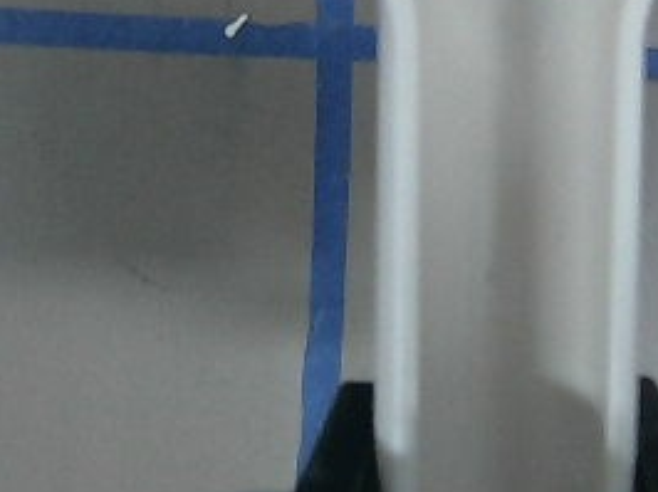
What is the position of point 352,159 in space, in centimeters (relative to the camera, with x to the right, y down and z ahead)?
(0.7, -2.4, 32.1)

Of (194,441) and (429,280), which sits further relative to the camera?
(194,441)

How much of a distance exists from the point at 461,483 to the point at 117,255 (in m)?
0.206

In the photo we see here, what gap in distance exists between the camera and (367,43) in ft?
1.047

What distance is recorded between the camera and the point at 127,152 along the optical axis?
0.331m

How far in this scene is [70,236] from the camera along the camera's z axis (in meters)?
0.332

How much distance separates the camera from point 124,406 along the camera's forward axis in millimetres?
334

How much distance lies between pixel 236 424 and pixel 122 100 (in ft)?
0.322

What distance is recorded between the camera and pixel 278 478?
0.334m

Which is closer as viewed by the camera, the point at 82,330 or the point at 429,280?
the point at 429,280

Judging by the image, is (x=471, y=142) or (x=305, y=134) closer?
(x=471, y=142)

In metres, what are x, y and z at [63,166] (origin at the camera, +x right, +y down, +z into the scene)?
(-0.076, -0.023, 0.332)

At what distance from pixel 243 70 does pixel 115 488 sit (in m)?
0.125

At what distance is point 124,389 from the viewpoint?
333 mm

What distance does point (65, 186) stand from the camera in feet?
1.089

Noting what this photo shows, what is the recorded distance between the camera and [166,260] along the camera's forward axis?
33.2 cm

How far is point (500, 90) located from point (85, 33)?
20.9 cm

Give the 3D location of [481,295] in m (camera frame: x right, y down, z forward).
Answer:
(0.019, 0.006, 0.142)

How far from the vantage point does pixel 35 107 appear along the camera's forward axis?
33.0 cm
